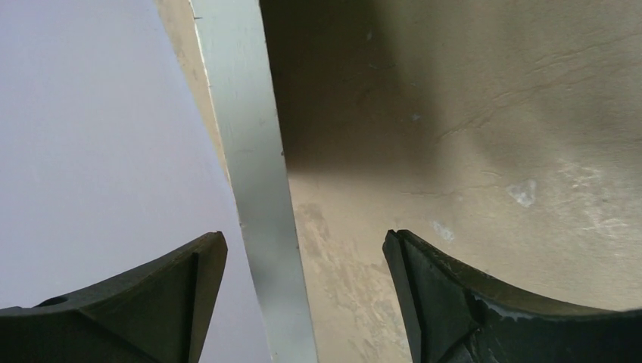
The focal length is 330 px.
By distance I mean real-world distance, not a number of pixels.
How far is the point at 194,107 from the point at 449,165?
0.599 metres

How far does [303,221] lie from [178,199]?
0.320 meters

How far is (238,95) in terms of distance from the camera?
10.3 cm

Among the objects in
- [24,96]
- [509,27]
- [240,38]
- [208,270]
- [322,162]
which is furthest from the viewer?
[24,96]

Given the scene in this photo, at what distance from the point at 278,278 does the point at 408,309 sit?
0.183ft

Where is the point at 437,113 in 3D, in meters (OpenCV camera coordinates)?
(0.074, -0.047, 0.214)

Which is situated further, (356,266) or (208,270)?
(356,266)

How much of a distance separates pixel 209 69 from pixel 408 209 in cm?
20.2

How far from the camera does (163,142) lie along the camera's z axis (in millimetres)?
632

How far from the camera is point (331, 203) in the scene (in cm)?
35.5

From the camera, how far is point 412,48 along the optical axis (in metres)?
0.214

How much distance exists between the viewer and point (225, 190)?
0.660 m

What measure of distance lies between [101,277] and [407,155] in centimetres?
55.1

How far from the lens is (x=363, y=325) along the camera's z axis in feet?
1.266

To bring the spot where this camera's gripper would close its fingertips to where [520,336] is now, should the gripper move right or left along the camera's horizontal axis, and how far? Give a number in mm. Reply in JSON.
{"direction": "right", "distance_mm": 43}

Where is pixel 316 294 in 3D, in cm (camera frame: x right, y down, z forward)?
(-1.3, 15.6, 46.3)

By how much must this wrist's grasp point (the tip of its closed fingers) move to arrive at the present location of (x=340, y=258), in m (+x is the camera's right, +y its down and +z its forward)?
(0.024, 0.060, 0.229)

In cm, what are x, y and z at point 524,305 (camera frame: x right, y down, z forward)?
(4.1, 2.5, 6.6)

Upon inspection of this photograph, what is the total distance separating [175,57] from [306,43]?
0.507 metres

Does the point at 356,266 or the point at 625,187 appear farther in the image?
the point at 356,266

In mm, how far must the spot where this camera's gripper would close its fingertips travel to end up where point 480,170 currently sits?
122

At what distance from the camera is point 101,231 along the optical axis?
0.550 metres

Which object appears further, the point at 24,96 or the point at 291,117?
the point at 24,96

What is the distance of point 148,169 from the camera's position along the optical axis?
0.607m

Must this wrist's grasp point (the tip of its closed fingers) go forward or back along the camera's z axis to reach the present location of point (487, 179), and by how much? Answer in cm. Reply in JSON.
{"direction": "forward", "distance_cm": 5.2}

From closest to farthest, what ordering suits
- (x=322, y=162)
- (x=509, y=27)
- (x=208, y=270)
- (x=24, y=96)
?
(x=208, y=270) < (x=509, y=27) < (x=322, y=162) < (x=24, y=96)

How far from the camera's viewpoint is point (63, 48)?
595 mm
